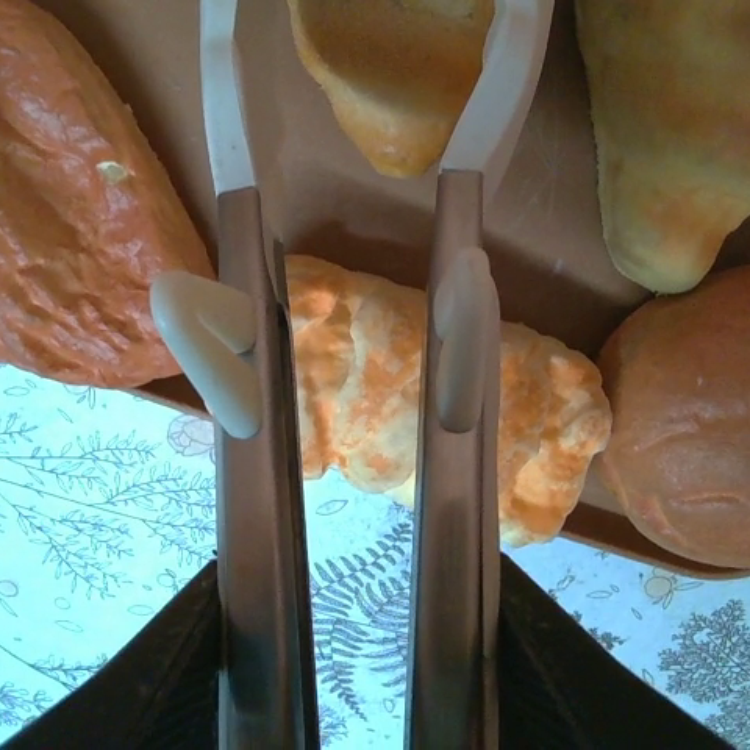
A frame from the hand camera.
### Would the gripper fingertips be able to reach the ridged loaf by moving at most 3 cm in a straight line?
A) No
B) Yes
A)

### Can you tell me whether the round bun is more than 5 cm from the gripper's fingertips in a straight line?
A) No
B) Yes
B)

